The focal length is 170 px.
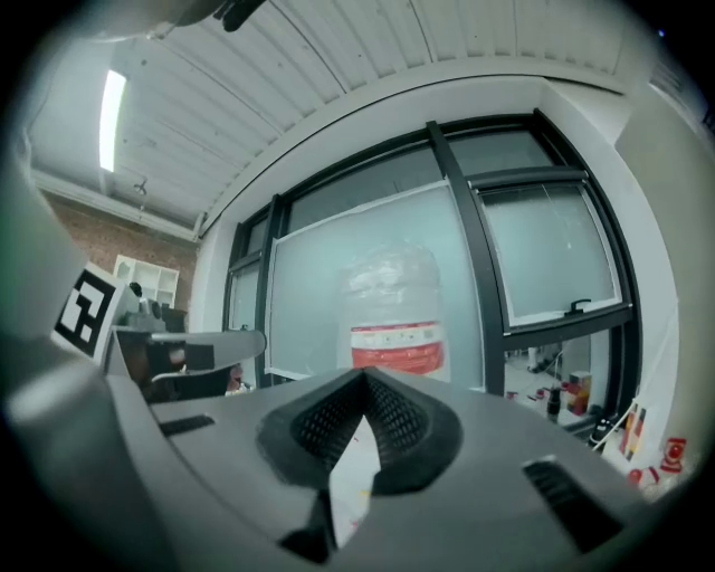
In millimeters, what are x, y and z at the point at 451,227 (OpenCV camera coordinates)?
(489, -320, 829)

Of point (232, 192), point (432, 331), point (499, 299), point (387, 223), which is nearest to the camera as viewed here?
point (432, 331)

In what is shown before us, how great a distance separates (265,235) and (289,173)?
2.085 ft

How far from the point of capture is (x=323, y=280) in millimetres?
1153

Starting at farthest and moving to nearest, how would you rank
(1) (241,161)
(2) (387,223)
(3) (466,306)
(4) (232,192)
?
(4) (232,192) → (1) (241,161) → (2) (387,223) → (3) (466,306)

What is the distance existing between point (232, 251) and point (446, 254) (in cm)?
237.2

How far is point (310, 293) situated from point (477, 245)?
1.068m

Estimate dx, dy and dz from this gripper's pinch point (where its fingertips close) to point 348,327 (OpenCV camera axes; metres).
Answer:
(-0.021, 0.033, 0.233)

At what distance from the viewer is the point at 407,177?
108.1 centimetres

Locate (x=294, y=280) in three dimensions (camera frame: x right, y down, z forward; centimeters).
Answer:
(-53.5, -4.1, 128.7)

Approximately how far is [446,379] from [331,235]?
3.712ft

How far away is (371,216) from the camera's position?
1.071m

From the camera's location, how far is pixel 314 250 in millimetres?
1244

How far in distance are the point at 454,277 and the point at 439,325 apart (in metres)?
0.574

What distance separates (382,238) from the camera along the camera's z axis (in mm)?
1006

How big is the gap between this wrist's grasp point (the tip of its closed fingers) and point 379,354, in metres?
0.200

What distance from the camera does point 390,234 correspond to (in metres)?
0.987

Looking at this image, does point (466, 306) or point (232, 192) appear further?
point (232, 192)

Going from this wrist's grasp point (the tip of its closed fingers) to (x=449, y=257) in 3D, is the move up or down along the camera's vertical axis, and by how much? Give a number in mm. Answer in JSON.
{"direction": "up", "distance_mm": 201}

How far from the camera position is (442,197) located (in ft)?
2.871

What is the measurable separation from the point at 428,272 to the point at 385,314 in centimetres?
12.4

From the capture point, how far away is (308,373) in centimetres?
107.9

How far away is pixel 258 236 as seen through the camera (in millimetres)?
1867

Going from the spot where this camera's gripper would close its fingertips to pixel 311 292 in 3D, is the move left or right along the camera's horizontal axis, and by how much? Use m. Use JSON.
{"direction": "left", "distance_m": 0.357}

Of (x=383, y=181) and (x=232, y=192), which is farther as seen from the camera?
(x=232, y=192)

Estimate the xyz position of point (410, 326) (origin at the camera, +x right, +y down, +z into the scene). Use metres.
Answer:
(0.088, 0.073, 0.294)
